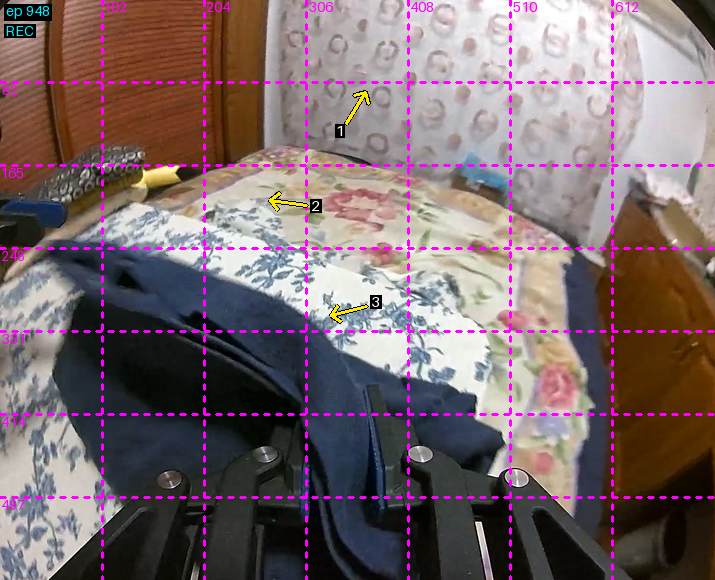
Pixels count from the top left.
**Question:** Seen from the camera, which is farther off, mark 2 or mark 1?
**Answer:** Mark 1

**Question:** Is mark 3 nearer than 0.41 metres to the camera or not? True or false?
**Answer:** True

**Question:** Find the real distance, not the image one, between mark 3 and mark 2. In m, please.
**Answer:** Approx. 0.840 metres

